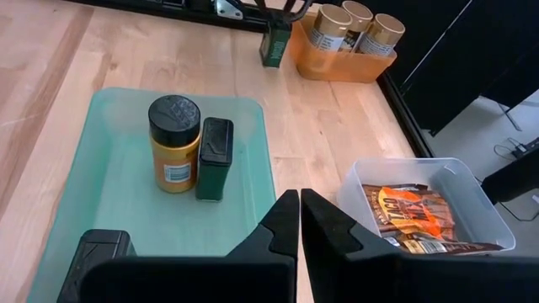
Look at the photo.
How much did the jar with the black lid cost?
Can't tell from the photo

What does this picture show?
A robot's black gripper is over a wooden table holding a teal tray with a jar and a dark green container, an orange bin of containers, and a clear bin of packets.

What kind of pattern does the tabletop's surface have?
Wood grain in strips

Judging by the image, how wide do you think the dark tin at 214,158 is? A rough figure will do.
3 cm.

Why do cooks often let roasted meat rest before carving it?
Resting helps the meat keep more of its juices when it is cut.

